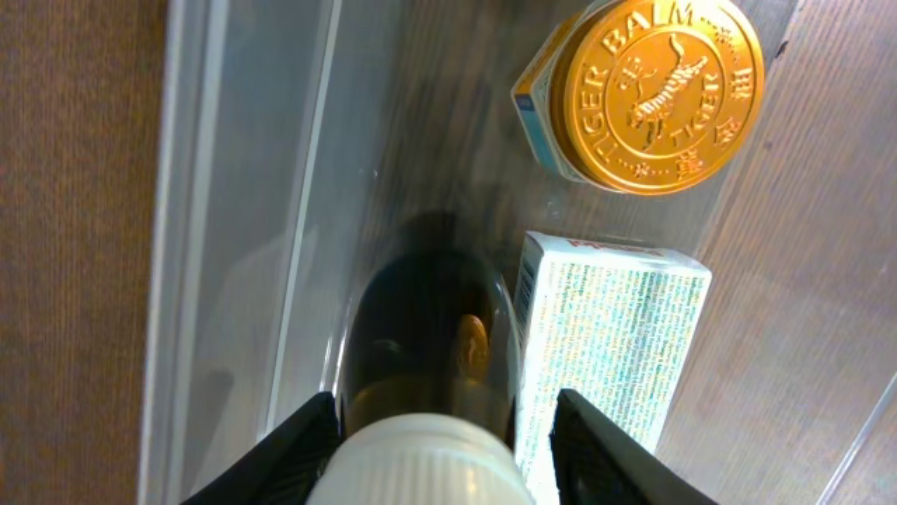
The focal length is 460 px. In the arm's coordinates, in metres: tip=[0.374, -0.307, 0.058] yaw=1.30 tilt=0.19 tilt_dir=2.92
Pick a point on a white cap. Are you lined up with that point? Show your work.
White cap: at (422, 458)
Going straight down, the gripper lands at: (449, 301)
Error right in the image ≈ -0.003 m
Error up in the image ≈ 0.013 m, ignoring height (the point only appears below the landing spot because of the viewpoint)
Image right, in the arm's axes = (cos(yaw), sin(yaw)) = (cos(1.30), sin(1.30)) = (0.267, 0.964)
Image up, in the arm's axes = (-sin(yaw), cos(yaw)) = (-0.964, 0.267)
Move = error right · image right + error up · image up = -0.003 · (0.267, 0.964) + 0.013 · (-0.964, 0.267) = (-0.013, 0.001) m
Goal = tip + move = (0.374, -0.307) + (-0.013, 0.001) = (0.361, -0.306) m
Length of the move = √((-0.013)² + 0.001²) = 0.013 m
Lined up (within 0.02 m)? 0.013 < 0.02, so yes
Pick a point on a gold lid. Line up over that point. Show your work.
Gold lid: at (659, 69)
Going straight down, the gripper lands at: (449, 301)
Error right in the image ≈ 0.039 m
Error up in the image ≈ 0.069 m
Image right, in the arm's axes = (cos(yaw), sin(yaw)) = (cos(1.30), sin(1.30)) = (0.267, 0.964)
Image up, in the arm's axes = (-sin(yaw), cos(yaw)) = (-0.964, 0.267)
Move = error right · image right + error up · image up = 0.039 · (0.267, 0.964) + 0.069 · (-0.964, 0.267) = (-0.056, 0.056) m
Goal = tip + move = (0.374, -0.307) + (-0.056, 0.056) = (0.318, -0.251) m
Length of the move = √((-0.056)² + 0.056²) = 0.079 m
Already lined up (within 0.02 m)? 0.079 ≥ 0.02, so no
